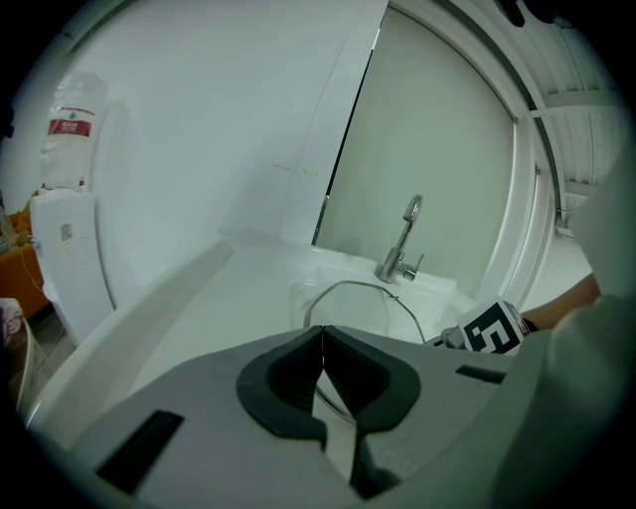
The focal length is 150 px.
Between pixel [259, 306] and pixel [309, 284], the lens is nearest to pixel [259, 306].
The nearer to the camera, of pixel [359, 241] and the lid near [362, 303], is the lid near [362, 303].
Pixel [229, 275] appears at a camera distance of 10.7 inches.
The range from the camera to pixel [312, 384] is 3.3 inches.
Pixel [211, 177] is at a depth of 13.3 inches.
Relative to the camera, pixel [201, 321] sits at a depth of 5.9 inches.
